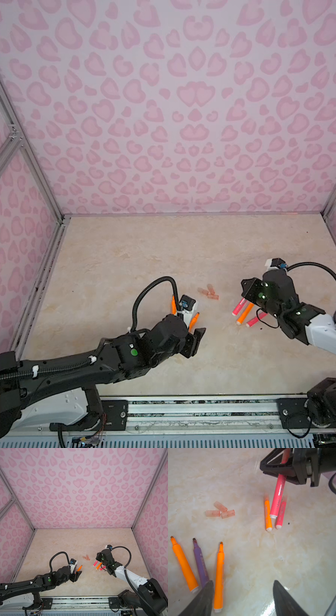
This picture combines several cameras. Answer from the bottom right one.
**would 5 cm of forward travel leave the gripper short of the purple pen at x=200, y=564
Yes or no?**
yes

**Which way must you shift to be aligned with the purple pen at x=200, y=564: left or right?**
The purple pen at x=200, y=564? left.

